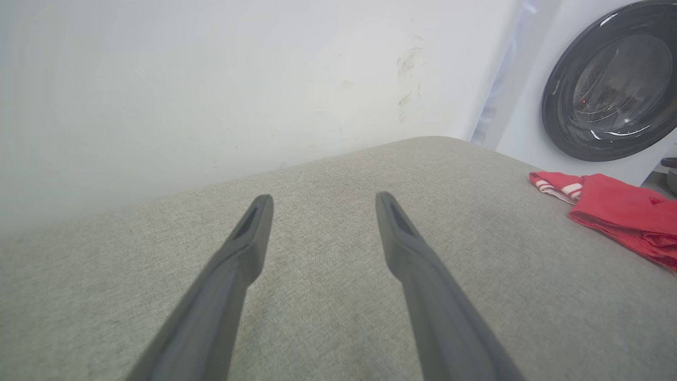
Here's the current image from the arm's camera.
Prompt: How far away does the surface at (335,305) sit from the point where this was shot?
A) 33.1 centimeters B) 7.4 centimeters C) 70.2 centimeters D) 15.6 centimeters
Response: D

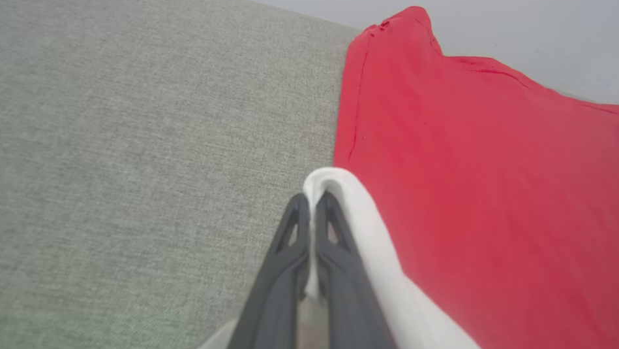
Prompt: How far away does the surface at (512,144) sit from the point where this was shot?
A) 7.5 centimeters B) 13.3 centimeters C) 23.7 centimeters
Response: C

